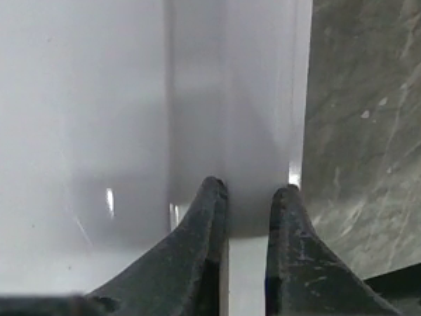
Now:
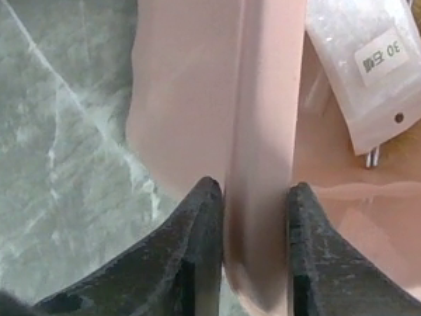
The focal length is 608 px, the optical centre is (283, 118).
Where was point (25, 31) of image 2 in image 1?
out of view
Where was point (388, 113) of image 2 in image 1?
out of view
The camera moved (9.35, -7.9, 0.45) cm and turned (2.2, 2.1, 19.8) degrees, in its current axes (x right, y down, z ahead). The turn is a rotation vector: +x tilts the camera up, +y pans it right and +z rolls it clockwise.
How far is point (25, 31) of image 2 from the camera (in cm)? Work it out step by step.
In image 1: out of view, so can't triangulate
Depth by eye ≈ 24.0 cm
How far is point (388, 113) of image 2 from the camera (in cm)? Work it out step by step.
In image 1: out of view, so can't triangulate
Depth by eye ≈ 31.0 cm
